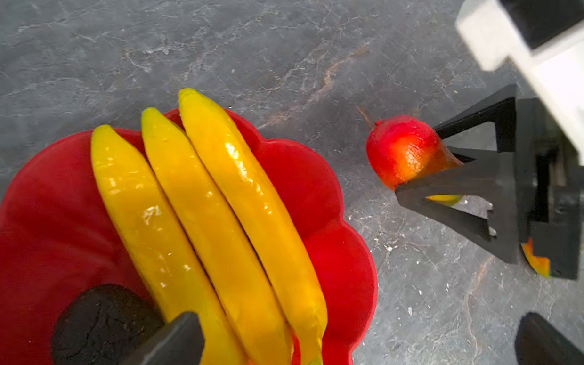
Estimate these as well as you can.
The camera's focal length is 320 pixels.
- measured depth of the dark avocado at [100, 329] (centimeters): 21.8
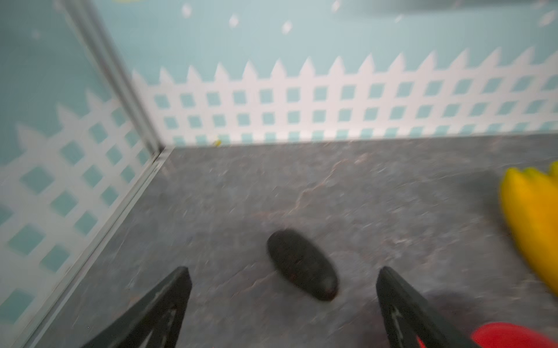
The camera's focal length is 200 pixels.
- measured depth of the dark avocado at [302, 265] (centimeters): 21.1
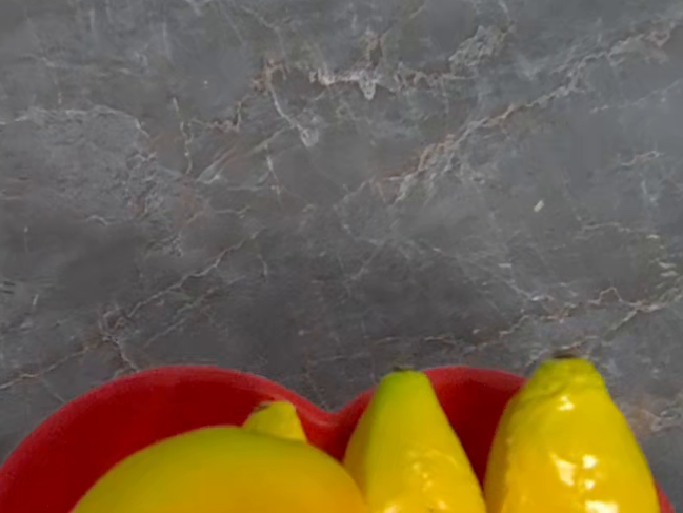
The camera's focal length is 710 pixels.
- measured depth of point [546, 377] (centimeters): 15.2
